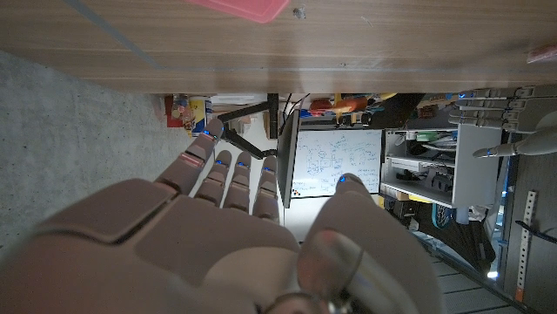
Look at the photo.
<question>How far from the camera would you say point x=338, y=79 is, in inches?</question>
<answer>22.2</answer>
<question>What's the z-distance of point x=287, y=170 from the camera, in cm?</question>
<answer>78.1</answer>
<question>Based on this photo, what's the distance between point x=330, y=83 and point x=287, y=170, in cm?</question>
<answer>33.7</answer>
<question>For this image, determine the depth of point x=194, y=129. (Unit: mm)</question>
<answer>964</answer>
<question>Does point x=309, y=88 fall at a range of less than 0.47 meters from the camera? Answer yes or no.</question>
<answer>no</answer>
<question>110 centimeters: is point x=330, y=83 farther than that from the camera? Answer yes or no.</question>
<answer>no</answer>
